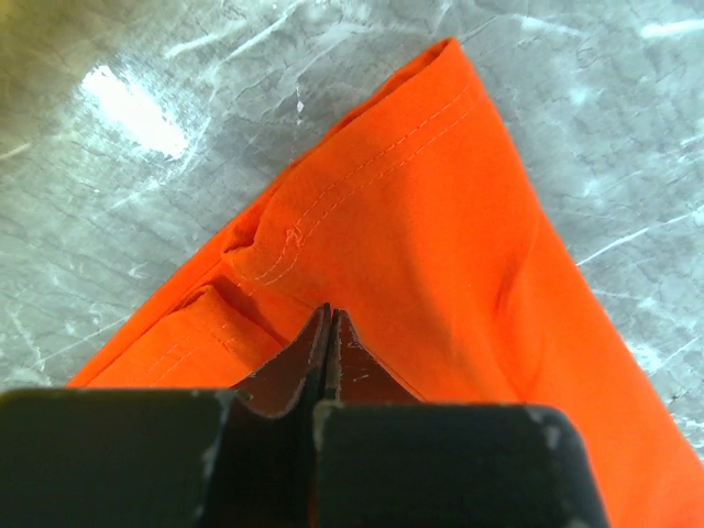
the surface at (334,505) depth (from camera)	29 millimeters
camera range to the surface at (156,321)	152 millimeters
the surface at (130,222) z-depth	141 millimeters
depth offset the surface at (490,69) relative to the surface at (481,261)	-23 millimeters
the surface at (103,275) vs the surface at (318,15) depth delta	26 millimeters
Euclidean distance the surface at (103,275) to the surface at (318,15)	110 millimeters
